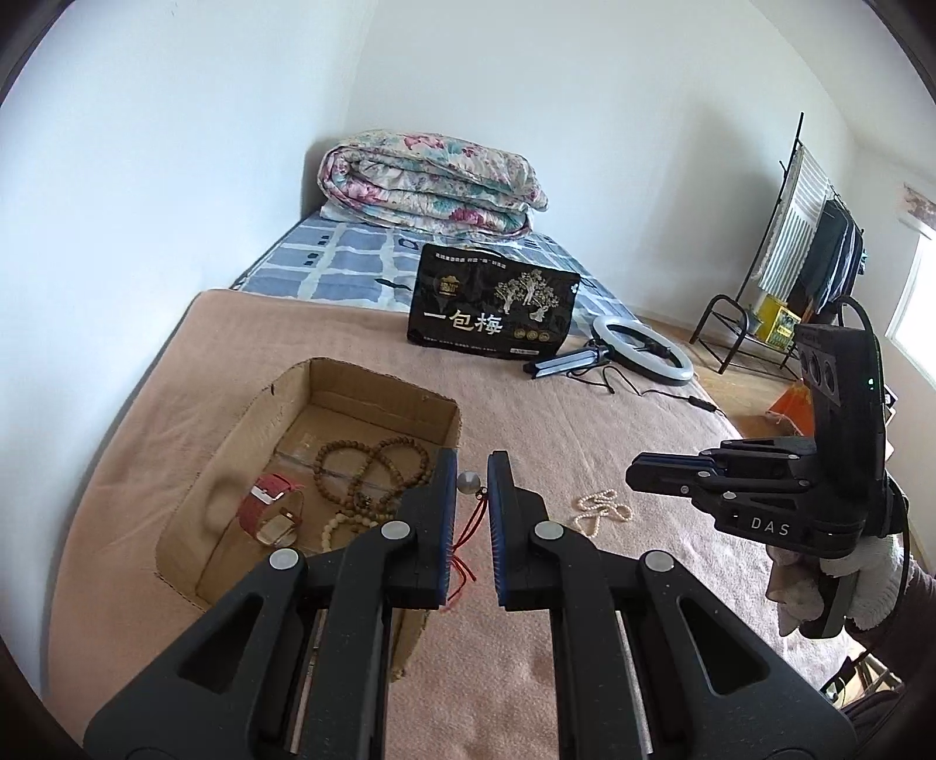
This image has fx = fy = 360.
* **the black snack bag real-world length:** 24 cm
* **est. distance the red watch near (274, 524) to the black snack bag near (475, 301):** 38 cm
* **camera-to-red watch distance:** 23 cm
